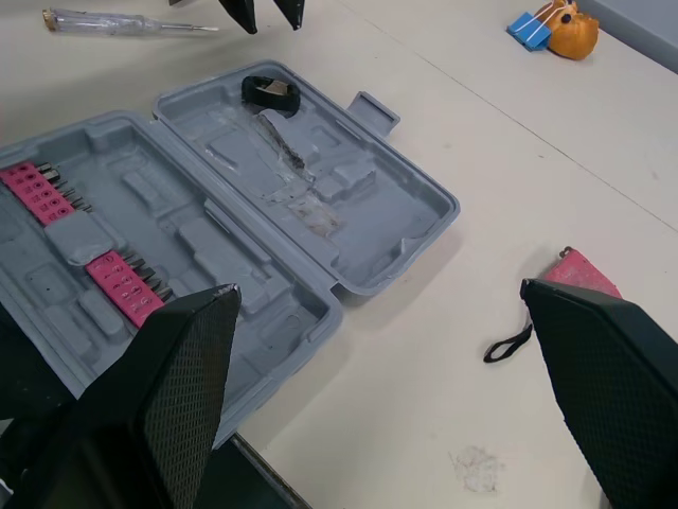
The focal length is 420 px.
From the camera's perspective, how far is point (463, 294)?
0.276m

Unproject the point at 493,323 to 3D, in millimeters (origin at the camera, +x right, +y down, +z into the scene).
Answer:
(96, 43, 269)

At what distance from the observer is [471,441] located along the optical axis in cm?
22.4

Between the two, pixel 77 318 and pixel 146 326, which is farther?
pixel 77 318

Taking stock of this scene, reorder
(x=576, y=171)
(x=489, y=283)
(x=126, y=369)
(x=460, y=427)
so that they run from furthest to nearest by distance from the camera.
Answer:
(x=576, y=171) > (x=489, y=283) > (x=460, y=427) > (x=126, y=369)

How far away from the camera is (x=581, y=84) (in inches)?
20.30

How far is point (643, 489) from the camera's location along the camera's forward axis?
0.210 feet

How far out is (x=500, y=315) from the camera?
275 mm

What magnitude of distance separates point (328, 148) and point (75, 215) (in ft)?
0.556

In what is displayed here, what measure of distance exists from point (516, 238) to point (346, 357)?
0.574 ft

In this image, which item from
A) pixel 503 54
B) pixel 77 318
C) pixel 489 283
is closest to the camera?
pixel 77 318

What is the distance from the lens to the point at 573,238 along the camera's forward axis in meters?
0.343

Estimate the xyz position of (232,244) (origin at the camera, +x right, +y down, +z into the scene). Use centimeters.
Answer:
(-6.3, -0.7, 23.3)

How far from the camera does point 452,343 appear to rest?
253 mm

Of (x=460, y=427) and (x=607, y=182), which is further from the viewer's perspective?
(x=607, y=182)

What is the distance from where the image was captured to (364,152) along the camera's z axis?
314mm

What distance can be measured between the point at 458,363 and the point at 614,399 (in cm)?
18.3

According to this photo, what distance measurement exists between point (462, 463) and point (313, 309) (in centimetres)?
11.3

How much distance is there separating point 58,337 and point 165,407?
0.515 ft

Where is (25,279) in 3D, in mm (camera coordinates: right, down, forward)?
(-156, 10, 200)

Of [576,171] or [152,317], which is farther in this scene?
[576,171]

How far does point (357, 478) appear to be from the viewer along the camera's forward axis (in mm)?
197

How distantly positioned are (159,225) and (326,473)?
0.160 m
